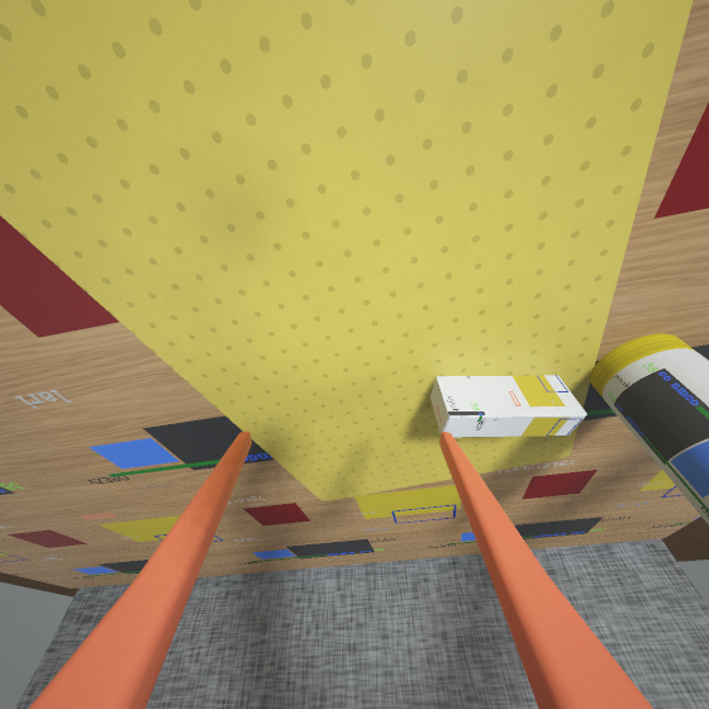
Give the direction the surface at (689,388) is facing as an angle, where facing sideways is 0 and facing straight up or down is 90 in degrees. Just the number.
0
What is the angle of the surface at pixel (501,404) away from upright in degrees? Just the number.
0
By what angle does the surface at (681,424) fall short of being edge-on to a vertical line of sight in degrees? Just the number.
0
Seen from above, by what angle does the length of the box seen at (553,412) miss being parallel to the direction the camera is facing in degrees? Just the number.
87
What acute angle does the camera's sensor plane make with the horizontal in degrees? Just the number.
42
